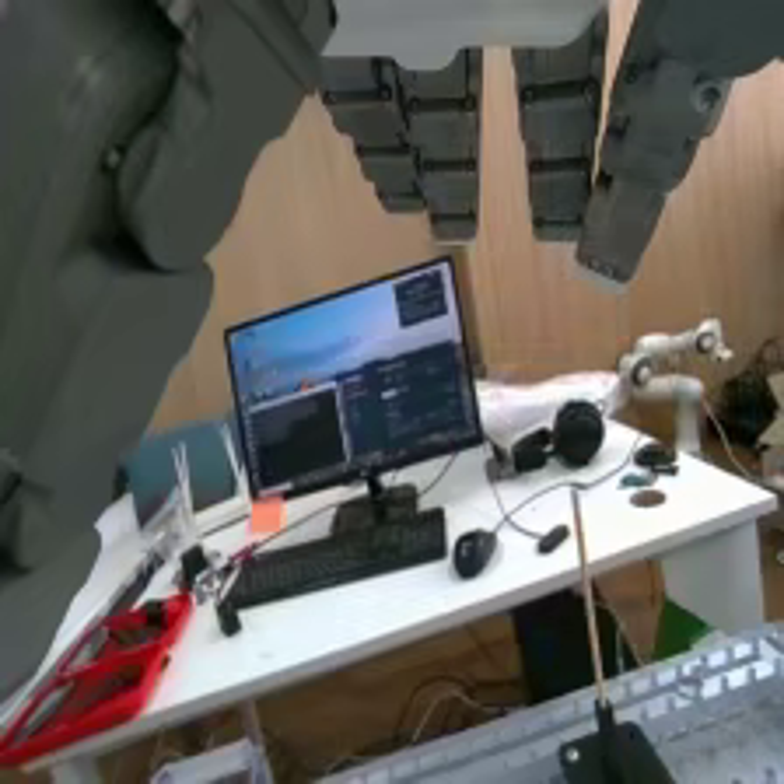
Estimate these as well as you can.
Find the depth of the desk at pixel column 386, row 603. Use centimetres.
Answer:
78.6 centimeters
What would a ruler say the monitor at pixel column 358, row 376 is, lengthwise? Use centimetres.
Answer:
53.4 centimeters
What's the 3D distance the desk at pixel column 386, row 603 to the monitor at pixel column 358, row 376? Use centimetres.
Answer:
41.6 centimeters
